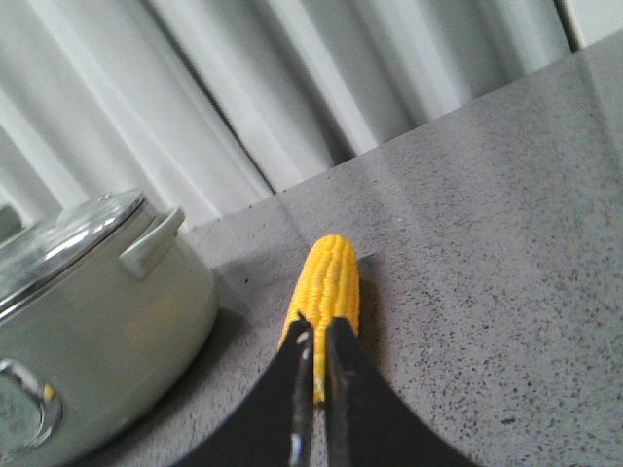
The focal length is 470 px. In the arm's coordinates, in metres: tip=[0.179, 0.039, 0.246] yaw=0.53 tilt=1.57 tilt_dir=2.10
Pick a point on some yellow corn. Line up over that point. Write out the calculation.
Yellow corn: pixel (327, 287)
Where the gripper would land: below the picture
Error right in the picture ~ -0.032 m
Error up in the picture ~ 0.186 m
Picture right, in the arm's axes = (cos(yaw), sin(yaw)) = (cos(0.53), sin(0.53)) = (0.863, 0.506)
Picture up, in the arm's axes = (-sin(yaw), cos(yaw)) = (-0.506, 0.863)
Move = error right * picture right + error up * picture up = -0.032 * (0.863, 0.506) + 0.186 * (-0.506, 0.863) = (-0.122, 0.144) m
Goal = tip + move = (0.179, 0.039) + (-0.122, 0.144) = (0.057, 0.183) m
Distance to move = sqrt((-0.122)**2 + 0.144**2) = 0.189 m
Already lined up (within 0.02 m)? 0.189 >= 0.02, so no
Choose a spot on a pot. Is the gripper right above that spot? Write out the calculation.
Pot: pixel (109, 301)
Where the gripper would land: below the picture
Error right in the picture ~ -0.180 m
Error up in the picture ~ 0.211 m
Picture right, in the arm's axes = (cos(yaw), sin(yaw)) = (cos(0.53), sin(0.53)) = (0.863, 0.506)
Picture up, in the arm's axes = (-sin(yaw), cos(yaw)) = (-0.506, 0.863)
Move = error right * picture right + error up * picture up = -0.180 * (0.863, 0.506) + 0.211 * (-0.506, 0.863) = (-0.262, 0.091) m
Goal = tip + move = (0.179, 0.039) + (-0.262, 0.091) = (-0.083, 0.130) m
Distance to move = sqrt((-0.262)**2 + 0.091**2) = 0.277 m
Lined up (within 0.02 m)? 0.277 >= 0.02, so no
